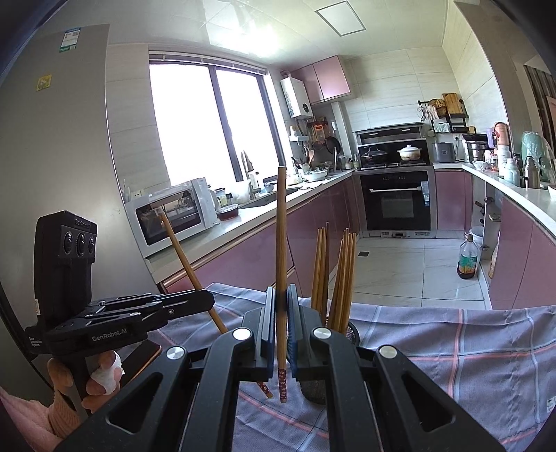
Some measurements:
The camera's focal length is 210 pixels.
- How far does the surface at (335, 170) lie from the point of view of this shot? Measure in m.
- 2.47m
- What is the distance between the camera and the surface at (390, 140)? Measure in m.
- 2.13m
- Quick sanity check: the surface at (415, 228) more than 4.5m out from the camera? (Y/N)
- N
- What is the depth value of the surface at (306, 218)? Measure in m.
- 1.38m
